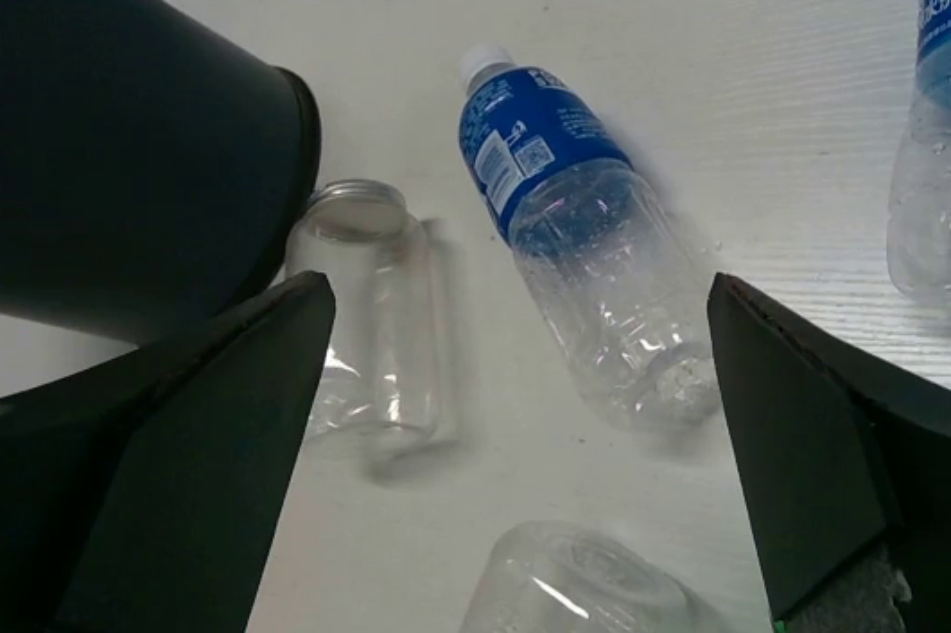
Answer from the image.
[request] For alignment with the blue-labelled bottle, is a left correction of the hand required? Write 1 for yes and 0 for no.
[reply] 0
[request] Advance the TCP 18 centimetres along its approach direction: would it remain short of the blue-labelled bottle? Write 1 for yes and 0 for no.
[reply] 0
